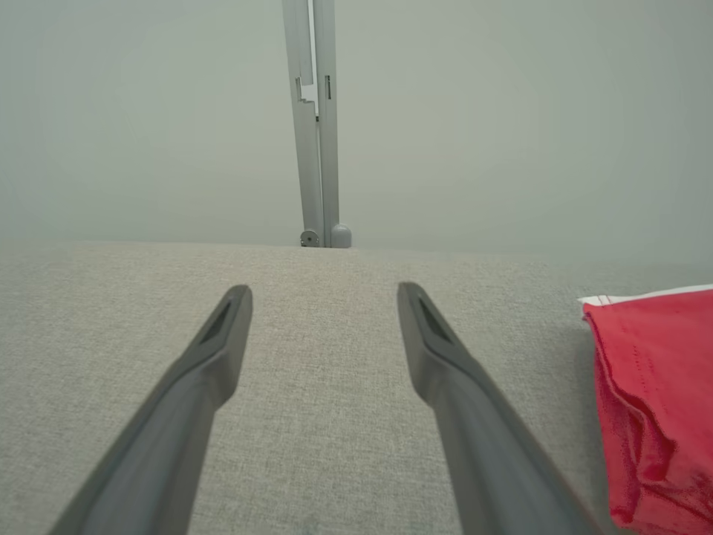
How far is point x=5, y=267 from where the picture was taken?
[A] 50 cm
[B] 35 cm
B
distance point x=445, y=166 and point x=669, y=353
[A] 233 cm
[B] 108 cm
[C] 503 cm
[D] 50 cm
D
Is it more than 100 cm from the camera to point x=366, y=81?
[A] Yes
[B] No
B
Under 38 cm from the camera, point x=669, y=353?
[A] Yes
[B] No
A
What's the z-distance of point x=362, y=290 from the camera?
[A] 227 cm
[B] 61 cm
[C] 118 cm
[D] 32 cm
D
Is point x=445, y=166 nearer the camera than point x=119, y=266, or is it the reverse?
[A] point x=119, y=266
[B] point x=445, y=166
A
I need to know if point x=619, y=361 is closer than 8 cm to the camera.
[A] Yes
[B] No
B
